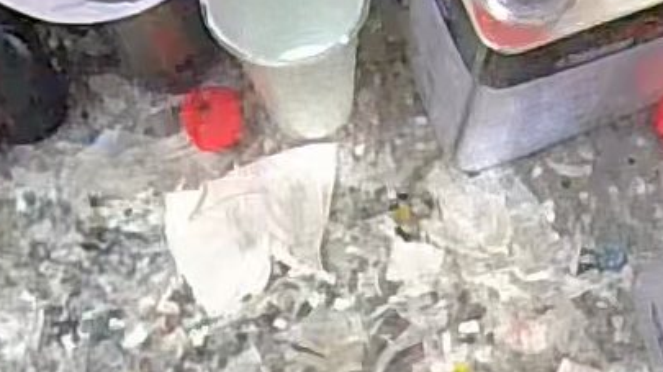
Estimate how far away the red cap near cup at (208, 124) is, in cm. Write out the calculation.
Edges: (212, 85), (212, 154)
Actual size ≈ 4.4 cm
Size in pixels = 154 - 85 = 69 px
Focal length ≈ 950 px
Distance from the camera = focal length × actual size / size in pixels = 950 × 4.4 / 69 = 60.6 cm
